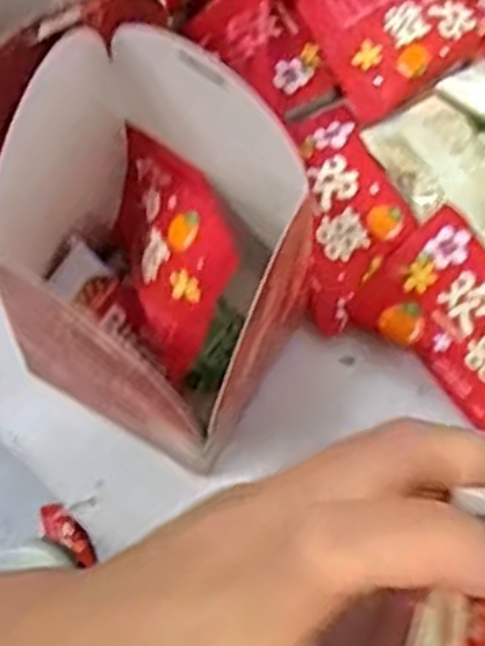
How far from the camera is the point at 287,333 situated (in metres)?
0.339

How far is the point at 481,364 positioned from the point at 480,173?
7.7 cm

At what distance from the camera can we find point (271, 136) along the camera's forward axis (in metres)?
0.248

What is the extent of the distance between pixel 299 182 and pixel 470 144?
12.4cm

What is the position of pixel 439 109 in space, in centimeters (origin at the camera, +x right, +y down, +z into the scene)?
(7.6, -8.2, 35.6)

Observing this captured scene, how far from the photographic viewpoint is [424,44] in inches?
13.74

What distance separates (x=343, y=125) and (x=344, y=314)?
0.075m

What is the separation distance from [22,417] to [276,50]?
171 mm

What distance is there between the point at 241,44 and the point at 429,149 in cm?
8.1

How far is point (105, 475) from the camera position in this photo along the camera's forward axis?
12.80 inches

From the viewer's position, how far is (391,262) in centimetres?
33.8

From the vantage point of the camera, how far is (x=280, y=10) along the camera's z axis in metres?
0.366

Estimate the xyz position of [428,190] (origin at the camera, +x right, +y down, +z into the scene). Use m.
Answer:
(0.070, -0.049, 0.345)

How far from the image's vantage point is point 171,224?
288 millimetres

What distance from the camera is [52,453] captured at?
331mm

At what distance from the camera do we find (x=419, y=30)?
350 millimetres

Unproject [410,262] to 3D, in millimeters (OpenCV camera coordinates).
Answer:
(62, -22, 336)

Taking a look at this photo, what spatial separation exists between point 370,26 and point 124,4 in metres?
0.130
